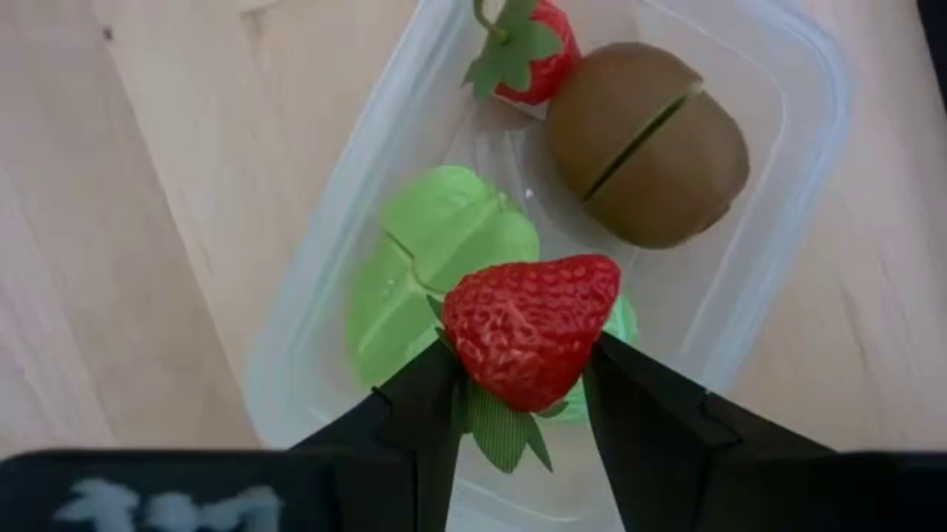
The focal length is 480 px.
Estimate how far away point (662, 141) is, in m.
0.136
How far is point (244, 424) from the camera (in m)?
0.176
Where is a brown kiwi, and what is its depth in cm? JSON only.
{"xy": [645, 138], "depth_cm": 13.6}
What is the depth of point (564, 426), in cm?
18.5
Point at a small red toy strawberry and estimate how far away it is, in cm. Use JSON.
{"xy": [521, 68], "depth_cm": 14.8}
